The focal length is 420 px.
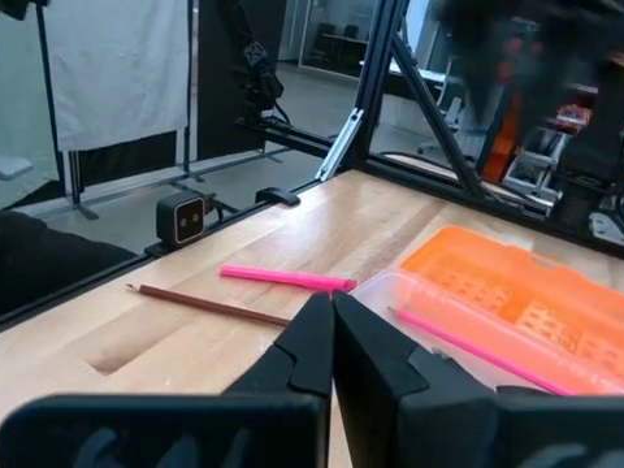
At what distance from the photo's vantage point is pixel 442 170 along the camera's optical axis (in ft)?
2.594

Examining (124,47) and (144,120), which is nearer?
(124,47)

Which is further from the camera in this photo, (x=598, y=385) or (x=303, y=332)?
(x=598, y=385)

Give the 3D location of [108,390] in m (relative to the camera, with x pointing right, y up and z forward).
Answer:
(-0.137, -0.106, 0.275)

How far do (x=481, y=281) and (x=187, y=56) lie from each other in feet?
7.611

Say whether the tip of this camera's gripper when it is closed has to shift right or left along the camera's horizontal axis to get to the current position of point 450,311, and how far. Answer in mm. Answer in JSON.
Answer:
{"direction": "right", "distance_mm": 120}

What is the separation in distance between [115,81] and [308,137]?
1614 millimetres

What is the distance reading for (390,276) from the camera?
1.359 feet

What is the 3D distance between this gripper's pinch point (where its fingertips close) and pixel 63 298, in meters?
0.324

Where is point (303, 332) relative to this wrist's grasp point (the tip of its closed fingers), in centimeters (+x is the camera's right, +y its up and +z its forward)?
(-0.6, 0.0, -3.0)

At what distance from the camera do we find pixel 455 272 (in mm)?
487

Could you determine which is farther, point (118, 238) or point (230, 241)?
point (118, 238)

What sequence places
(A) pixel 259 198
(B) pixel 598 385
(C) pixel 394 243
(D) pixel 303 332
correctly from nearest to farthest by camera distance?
(D) pixel 303 332 → (B) pixel 598 385 → (C) pixel 394 243 → (A) pixel 259 198

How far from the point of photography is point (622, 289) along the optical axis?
54.8 cm

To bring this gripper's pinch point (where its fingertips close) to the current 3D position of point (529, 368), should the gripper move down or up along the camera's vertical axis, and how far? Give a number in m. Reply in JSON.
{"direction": "down", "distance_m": 0.092}

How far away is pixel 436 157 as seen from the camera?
0.843 m

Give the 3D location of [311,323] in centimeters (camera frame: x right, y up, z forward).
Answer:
(0.0, -1.8, 8.4)

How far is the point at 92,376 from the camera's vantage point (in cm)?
28.3

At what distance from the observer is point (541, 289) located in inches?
18.57

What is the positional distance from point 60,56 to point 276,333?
6.421 feet

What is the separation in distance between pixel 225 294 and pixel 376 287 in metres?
0.144

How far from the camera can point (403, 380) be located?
2.48 inches

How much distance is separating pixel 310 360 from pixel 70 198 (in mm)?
2351

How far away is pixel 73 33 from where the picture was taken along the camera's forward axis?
5.799 ft

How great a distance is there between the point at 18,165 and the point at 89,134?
1.496 metres

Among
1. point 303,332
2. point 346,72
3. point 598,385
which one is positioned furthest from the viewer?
point 346,72

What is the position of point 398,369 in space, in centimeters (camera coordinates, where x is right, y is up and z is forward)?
(1.3, -2.1, 6.6)
